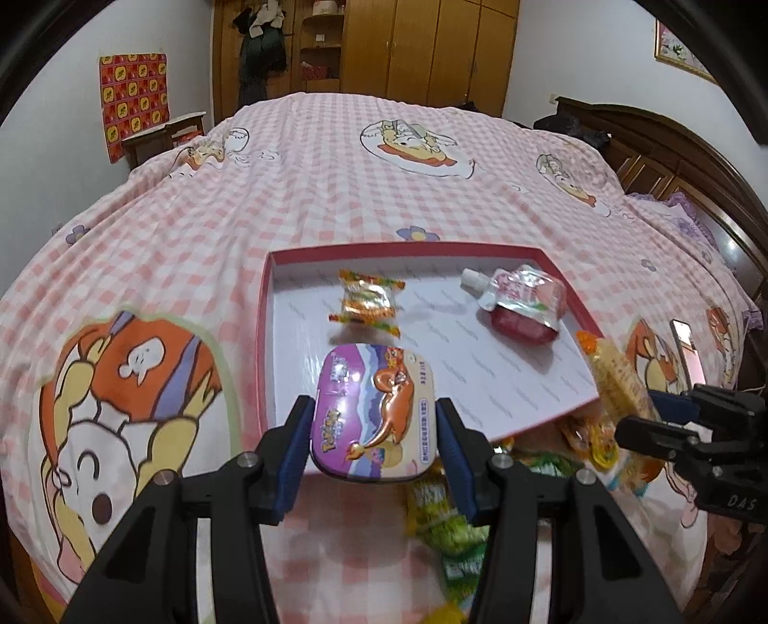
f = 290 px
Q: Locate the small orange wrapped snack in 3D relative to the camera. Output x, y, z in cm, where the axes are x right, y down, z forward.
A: (-0.4, -2.0, 21.1)
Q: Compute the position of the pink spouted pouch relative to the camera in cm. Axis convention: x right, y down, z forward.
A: (12.2, -2.1, 21.7)
